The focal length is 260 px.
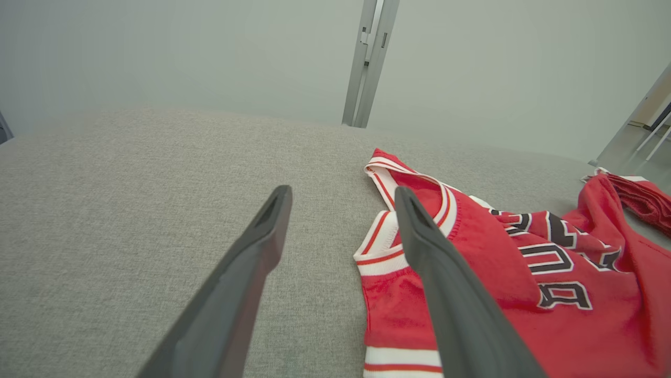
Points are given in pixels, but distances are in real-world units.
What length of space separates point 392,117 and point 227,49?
491 millimetres

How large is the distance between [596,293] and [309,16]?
0.701m

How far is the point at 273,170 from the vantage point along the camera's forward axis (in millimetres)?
297

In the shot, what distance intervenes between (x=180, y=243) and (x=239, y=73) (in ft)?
1.958

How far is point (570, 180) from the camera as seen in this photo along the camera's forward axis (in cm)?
42.8

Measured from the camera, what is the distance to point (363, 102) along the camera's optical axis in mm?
750

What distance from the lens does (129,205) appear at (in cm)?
22.5

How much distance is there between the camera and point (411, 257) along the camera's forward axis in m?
0.084

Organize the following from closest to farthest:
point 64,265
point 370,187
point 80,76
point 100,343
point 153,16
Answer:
point 100,343, point 64,265, point 370,187, point 153,16, point 80,76

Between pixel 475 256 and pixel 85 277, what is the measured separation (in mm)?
285

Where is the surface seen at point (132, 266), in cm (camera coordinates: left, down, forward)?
(14.7, 6.3, 18.1)

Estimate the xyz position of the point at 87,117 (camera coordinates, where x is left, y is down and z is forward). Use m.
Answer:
(0.351, -0.090, 0.349)

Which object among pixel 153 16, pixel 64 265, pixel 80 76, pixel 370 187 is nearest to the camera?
pixel 64 265

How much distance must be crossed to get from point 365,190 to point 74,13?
2.640 feet

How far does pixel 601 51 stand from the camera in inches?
27.93

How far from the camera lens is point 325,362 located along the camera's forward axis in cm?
15.9

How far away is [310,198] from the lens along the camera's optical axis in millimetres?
267

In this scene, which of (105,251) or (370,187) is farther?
(370,187)

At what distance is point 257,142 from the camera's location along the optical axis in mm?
345

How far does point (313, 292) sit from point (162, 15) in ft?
2.383

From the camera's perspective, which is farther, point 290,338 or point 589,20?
point 589,20

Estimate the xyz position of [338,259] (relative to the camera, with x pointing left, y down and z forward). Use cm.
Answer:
(-0.3, 6.6, 21.4)
